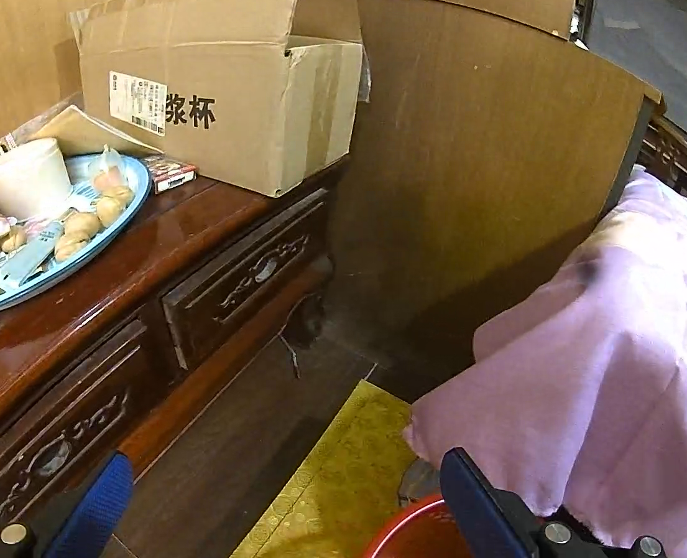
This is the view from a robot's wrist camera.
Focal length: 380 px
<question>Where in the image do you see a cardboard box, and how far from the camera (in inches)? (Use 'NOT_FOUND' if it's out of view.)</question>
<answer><224, 84>, 14.5 inches</answer>
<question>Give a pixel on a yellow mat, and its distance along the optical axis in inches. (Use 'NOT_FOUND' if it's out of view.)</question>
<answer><324, 520>, 15.8 inches</answer>
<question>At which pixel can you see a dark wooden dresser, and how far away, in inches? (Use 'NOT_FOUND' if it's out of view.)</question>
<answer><38, 371>, 8.7 inches</answer>
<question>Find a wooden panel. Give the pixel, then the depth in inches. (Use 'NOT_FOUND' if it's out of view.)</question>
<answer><473, 172>, 21.4 inches</answer>
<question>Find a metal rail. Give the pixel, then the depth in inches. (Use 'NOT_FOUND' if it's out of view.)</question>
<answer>NOT_FOUND</answer>
